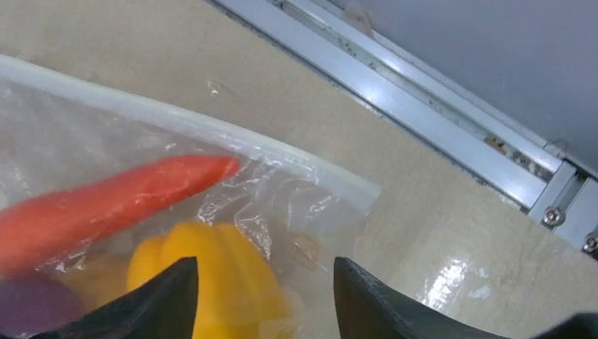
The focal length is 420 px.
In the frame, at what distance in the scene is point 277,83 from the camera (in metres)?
0.287

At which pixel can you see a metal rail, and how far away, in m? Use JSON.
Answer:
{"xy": [396, 110], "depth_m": 0.292}

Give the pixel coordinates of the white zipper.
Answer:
[145, 114]

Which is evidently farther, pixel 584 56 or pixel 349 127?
pixel 349 127

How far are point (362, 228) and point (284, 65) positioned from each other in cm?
12.1

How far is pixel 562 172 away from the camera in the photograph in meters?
0.290

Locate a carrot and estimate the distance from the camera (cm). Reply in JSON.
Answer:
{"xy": [105, 201], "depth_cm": 22.3}

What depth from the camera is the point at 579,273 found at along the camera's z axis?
26.6 centimetres

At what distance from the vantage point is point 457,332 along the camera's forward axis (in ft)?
0.261

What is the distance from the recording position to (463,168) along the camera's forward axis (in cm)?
28.7

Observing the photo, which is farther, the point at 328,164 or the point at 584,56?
the point at 328,164

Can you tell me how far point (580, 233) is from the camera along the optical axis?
282mm

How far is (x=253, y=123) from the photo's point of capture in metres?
0.284

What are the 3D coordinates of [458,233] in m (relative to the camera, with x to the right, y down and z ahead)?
(0.100, 0.040, 0.271)

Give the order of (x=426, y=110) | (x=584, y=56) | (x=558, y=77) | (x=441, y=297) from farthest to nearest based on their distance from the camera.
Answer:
(x=426, y=110)
(x=441, y=297)
(x=558, y=77)
(x=584, y=56)

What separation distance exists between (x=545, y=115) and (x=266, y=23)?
7.78 inches

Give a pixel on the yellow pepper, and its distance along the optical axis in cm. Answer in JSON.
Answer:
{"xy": [226, 297], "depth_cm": 18.7}

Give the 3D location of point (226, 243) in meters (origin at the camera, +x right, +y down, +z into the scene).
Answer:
(-0.035, 0.036, 0.202)

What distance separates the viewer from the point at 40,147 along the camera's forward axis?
11.27 inches

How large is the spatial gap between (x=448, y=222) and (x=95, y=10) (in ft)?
0.947
